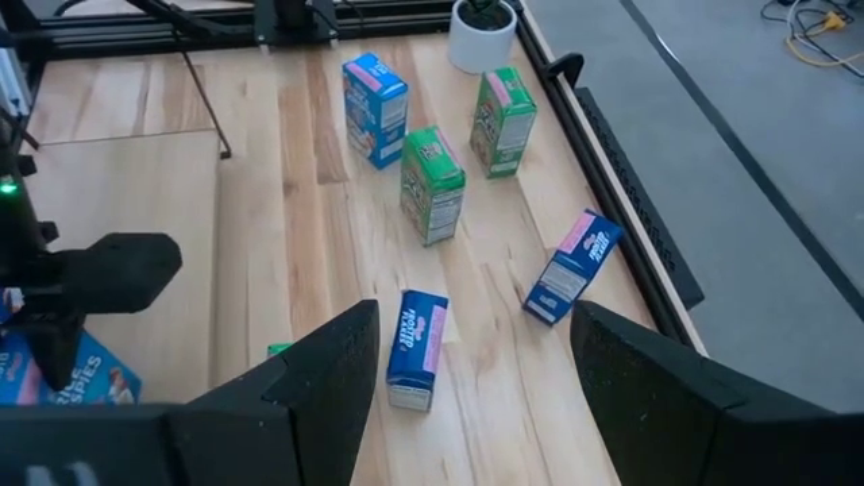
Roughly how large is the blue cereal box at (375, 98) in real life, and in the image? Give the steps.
True size ≈ 13.7 cm
Edge pixels: (375, 56), (375, 166)
Apparent size = 166 - 56 = 110 px
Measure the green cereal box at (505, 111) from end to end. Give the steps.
True size ≈ 13.7 cm
Edge pixels: (492, 177), (514, 68)
Apparent size = sqrt((514 - 492)^2 + (177 - 68)^2) = 111 px
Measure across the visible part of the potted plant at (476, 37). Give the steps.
True size ≈ 10.1 cm
Edge pixels: (448, 37), (513, 37)
Apparent size = 513 - 448 = 65 px
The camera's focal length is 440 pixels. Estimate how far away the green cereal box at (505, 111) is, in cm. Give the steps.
Depth = focal length * true size / apparent size = 440 * 13.7 / 111 = 54.3 cm
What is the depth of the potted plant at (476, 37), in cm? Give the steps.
Depth = focal length * true size / apparent size = 440 * 10.1 / 65 = 68.4 cm
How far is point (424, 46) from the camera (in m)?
0.73
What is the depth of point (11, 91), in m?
0.58
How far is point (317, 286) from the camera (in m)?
0.50
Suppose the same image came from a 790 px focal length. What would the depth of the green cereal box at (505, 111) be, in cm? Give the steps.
Depth = focal length * true size / apparent size = 790 * 13.7 / 111 = 97.5 cm
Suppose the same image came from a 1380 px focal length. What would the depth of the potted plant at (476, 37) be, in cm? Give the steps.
Depth = focal length * true size / apparent size = 1380 * 10.1 / 65 = 214.4 cm
